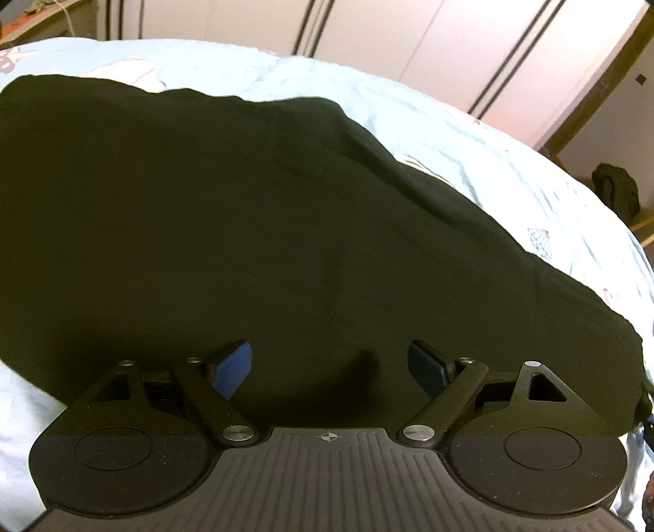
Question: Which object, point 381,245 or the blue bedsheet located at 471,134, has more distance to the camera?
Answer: The blue bedsheet located at 471,134.

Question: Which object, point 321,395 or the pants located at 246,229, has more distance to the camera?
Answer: The pants located at 246,229.

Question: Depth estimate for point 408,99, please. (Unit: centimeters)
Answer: 40.2 cm.

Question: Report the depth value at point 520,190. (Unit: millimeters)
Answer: 378 mm.

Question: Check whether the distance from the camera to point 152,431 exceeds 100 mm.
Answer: No.

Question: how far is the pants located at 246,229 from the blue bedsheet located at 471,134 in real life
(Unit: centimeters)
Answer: 40.1 cm.

